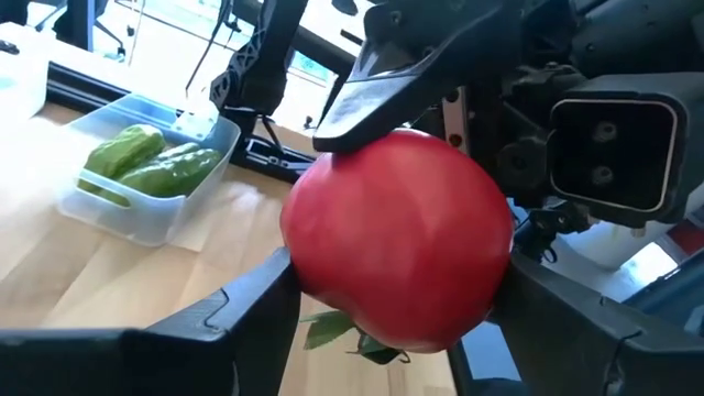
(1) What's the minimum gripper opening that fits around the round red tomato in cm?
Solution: 5.9
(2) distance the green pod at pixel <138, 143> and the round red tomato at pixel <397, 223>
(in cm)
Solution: 44.4
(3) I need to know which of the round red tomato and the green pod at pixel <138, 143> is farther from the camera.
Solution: green pod
